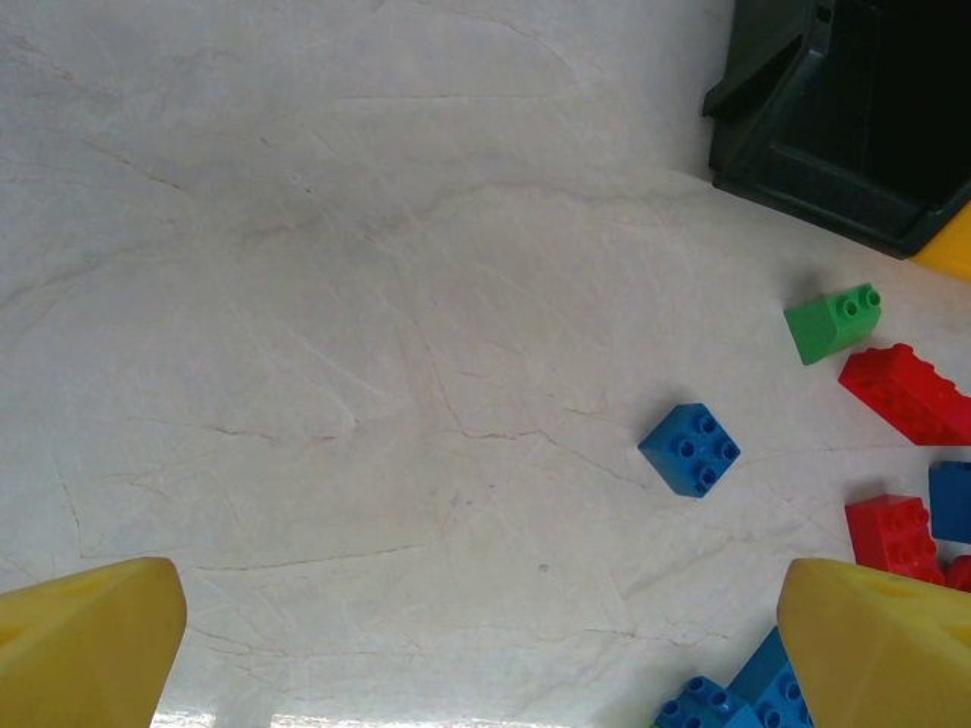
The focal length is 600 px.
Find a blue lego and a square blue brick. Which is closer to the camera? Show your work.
Blue lego: pixel (689, 448), depth ≈ 27.0 cm
Square blue brick: pixel (949, 476), depth ≈ 32.3 cm
Depths: 27.0 < 32.3
Closer to the camera: blue lego
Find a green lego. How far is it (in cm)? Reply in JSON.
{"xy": [827, 325], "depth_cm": 29.2}
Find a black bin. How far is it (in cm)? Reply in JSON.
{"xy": [841, 102], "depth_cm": 34.5}
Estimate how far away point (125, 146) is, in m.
0.238
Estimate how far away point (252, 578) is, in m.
0.232
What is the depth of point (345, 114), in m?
0.265
